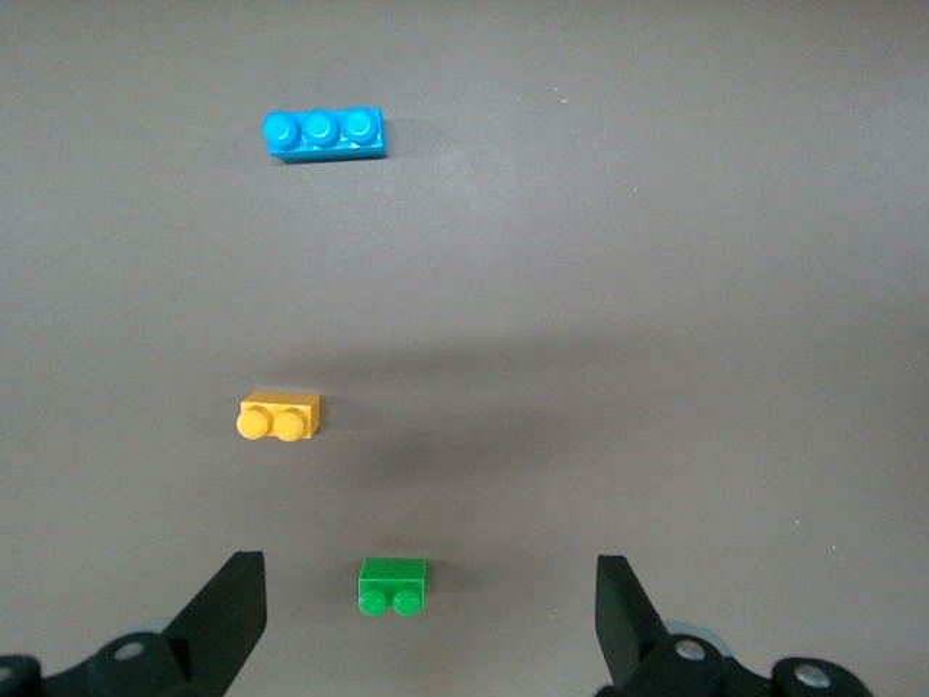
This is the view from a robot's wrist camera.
Query: If something struck the yellow block at [279, 418] on its left as seen in the photo, would the yellow block at [279, 418] move toward the edge or the middle of the frame?
Result: The middle.
Query: Trimming one side off the image so that the yellow block at [279, 418] stays in, which side goes, the left or right?
Result: Right.
Query: If the photo were a map with north at the top, would the yellow block at [279, 418] be north of the blue three-stud brick at [325, 134]?
Result: No.
Query: If you crop this photo from the top edge downward, is the green two-stud brick at [395, 587] the last of the two to be cut away, compared with the yellow block at [279, 418]?
Result: Yes.
